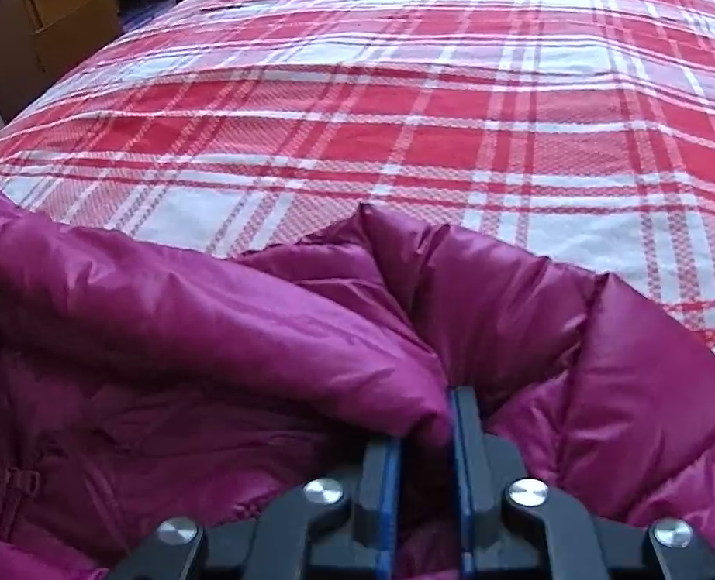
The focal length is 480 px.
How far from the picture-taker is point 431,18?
32.4 cm

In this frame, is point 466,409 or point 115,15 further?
point 115,15

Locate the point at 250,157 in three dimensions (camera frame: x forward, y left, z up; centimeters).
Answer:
(22.2, 5.3, 6.4)

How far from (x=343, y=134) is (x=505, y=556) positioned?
19.9 centimetres

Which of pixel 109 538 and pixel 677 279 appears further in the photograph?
pixel 677 279

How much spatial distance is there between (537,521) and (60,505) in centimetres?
12.5

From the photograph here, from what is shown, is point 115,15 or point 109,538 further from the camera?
point 115,15

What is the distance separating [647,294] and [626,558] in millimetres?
99

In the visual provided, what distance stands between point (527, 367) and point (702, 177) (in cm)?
13.6

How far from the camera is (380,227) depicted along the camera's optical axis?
13.6 cm

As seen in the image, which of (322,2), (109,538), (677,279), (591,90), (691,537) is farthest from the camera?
(322,2)

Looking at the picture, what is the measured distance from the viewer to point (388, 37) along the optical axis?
0.304m

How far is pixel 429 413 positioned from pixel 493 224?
0.093 m

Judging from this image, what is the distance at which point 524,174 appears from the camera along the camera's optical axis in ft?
0.593

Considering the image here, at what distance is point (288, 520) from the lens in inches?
2.81

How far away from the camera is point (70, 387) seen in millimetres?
120

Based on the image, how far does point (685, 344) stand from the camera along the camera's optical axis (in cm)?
9.6

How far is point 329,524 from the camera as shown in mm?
74

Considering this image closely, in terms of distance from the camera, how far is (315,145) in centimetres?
21.9

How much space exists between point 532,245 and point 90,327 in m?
0.141

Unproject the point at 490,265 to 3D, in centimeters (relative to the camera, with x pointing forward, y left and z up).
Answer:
(12.1, -3.5, 0.6)

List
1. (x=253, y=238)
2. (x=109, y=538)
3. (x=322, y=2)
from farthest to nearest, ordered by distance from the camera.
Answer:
(x=322, y=2), (x=253, y=238), (x=109, y=538)

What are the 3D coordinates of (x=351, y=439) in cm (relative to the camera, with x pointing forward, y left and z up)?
(10.0, 0.2, -3.2)
